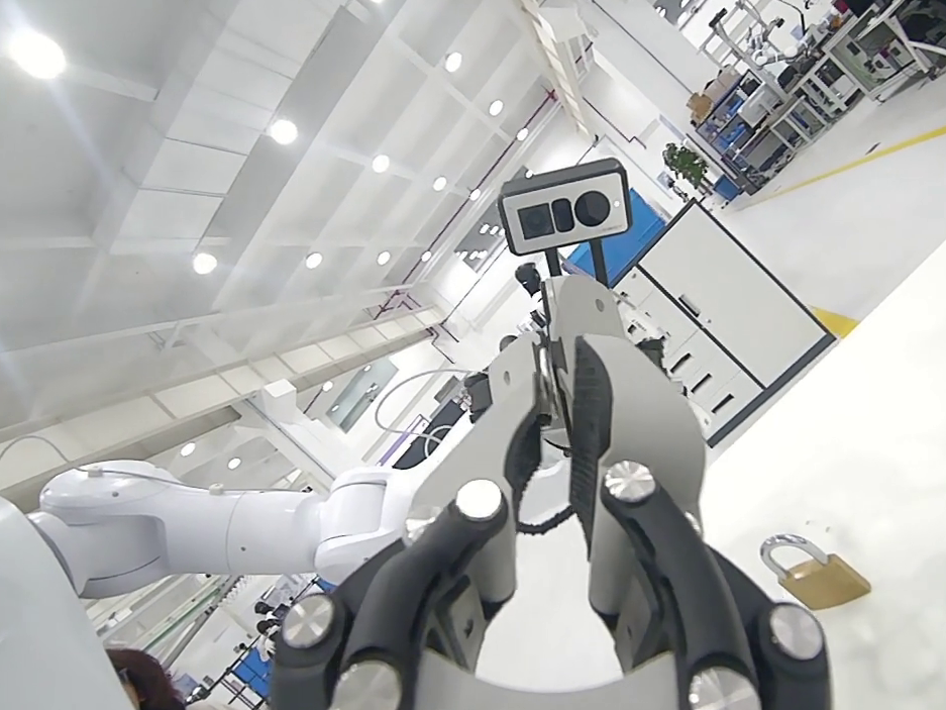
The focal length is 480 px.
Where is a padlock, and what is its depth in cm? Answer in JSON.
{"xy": [822, 583], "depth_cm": 30.5}
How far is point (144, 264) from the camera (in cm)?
351.7
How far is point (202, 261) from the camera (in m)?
3.940
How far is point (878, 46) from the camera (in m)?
4.037
